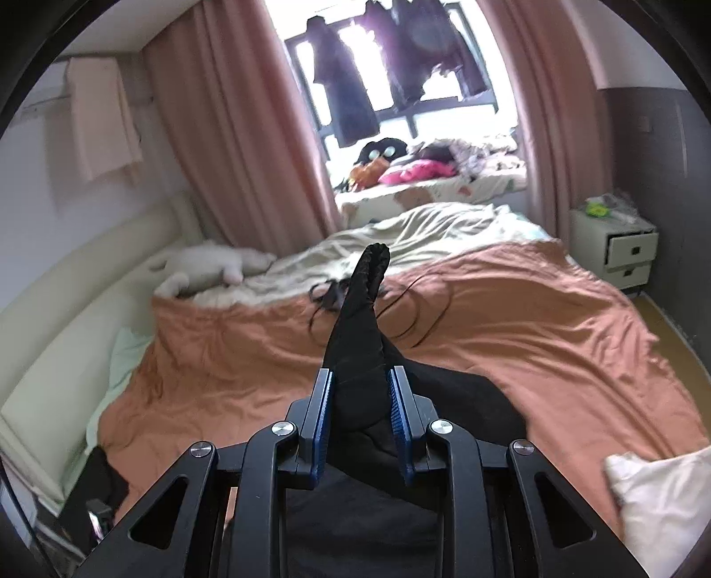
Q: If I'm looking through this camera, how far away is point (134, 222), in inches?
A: Somewhere near 44.0 inches.
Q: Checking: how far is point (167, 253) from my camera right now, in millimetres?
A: The depth is 1042 millimetres.
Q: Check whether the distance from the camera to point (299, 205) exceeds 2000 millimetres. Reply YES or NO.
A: NO
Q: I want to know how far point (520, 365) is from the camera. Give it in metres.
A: It's 0.491 metres away.
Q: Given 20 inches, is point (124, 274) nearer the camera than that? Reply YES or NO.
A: NO
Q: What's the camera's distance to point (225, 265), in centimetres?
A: Around 107.6 centimetres.
